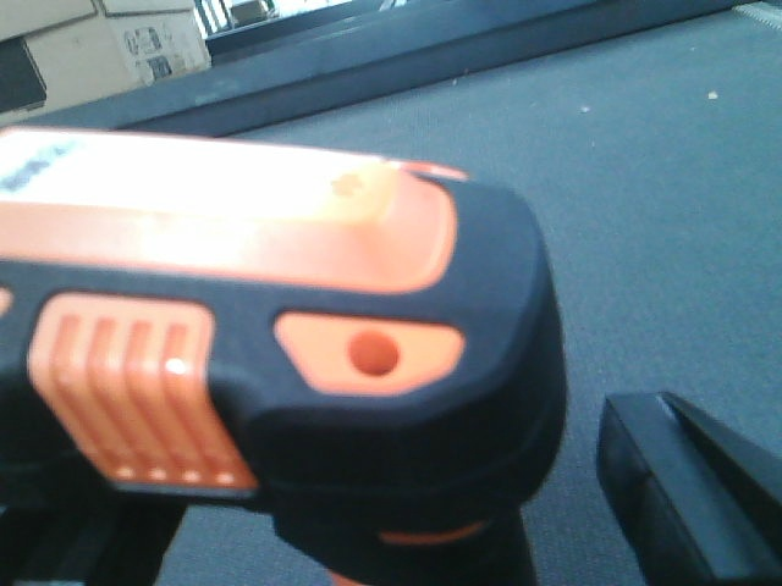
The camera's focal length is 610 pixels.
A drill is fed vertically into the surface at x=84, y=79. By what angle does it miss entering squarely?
90°.

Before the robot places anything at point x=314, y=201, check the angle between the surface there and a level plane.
13°.

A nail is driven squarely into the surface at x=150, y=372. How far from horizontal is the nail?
34°.

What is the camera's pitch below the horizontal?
35°.

